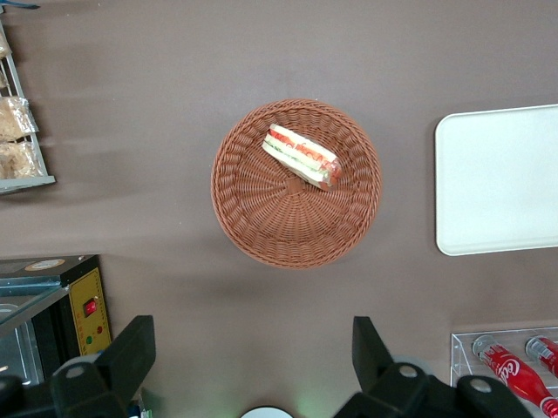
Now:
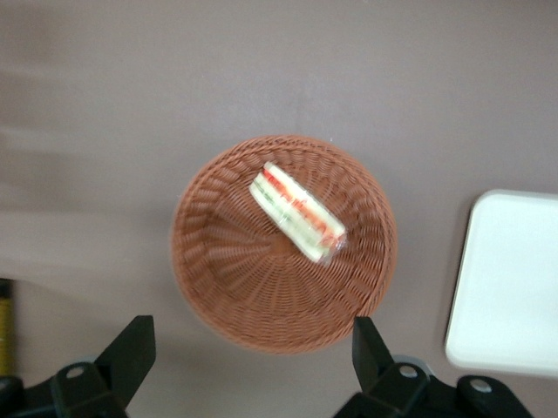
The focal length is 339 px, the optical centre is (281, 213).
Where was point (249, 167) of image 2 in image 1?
[259, 132]
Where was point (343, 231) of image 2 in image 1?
[335, 156]
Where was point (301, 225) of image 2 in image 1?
[305, 160]
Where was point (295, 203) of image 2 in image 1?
[297, 146]
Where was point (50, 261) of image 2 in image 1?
[122, 235]
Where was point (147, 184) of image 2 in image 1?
[185, 161]
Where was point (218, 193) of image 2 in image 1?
[239, 156]
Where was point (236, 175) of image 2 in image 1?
[250, 139]
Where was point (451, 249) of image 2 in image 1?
[425, 165]
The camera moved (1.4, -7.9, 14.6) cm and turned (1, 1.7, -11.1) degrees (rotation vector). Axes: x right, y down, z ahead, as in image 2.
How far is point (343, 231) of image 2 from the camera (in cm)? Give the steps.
Match in image 1: (335, 156)
Lens distortion: small
Corrected for the turn = (335, 156) rotated by (-1, -1.7, 11.1) degrees = (334, 173)
Shift in y = 173 - 231 = -58 px
Pixels from centre = 173 - 213 = -40 px
Depth = (focal length * move down - pixels from centre * move ahead) / shift = (339 * (-7.9) - (-40) * 14.6) / (-58) = (-2678.1 - (-584)) / (-58) = -2094.1 / (-58) = 36.1 cm
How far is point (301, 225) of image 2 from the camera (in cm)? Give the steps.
Match in image 1: (305, 160)
Lens distortion: small
Corrected for the turn = (305, 160) rotated by (-1, -1.7, 11.1) degrees = (304, 171)
Shift in y = 171 - 225 = -54 px
Pixels from centre = 171 - 213 = -42 px
Depth = (focal length * move down - pixels from centre * move ahead) / shift = (339 * (-7.9) - (-42) * 14.6) / (-54) = (-2678.1 - (-613.2)) / (-54) = -2064.9 / (-54) = 38.2 cm
